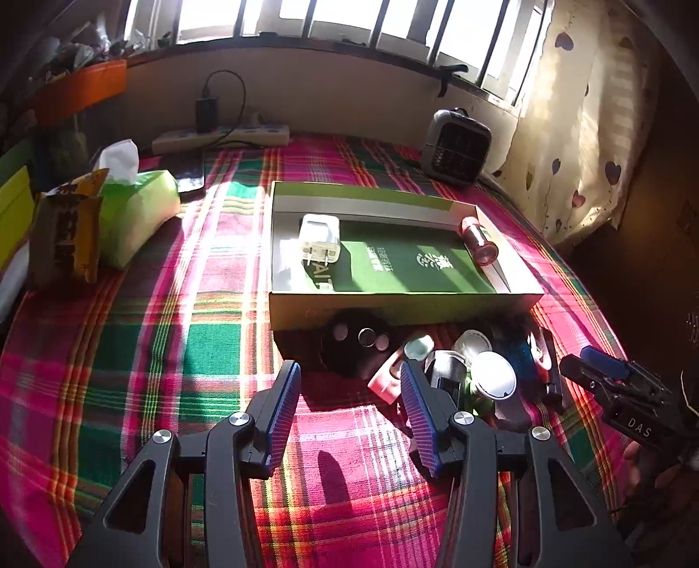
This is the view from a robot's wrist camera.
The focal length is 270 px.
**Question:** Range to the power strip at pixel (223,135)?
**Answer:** 35.7 centimetres

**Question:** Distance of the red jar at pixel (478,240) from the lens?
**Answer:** 25.2 centimetres

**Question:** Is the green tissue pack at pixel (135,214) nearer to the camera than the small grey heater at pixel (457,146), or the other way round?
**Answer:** the green tissue pack

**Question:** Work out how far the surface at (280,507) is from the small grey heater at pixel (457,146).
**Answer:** 51.2 centimetres

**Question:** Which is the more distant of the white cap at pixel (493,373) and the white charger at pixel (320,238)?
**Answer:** the white charger

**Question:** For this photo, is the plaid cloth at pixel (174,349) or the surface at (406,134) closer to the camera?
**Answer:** the plaid cloth at pixel (174,349)

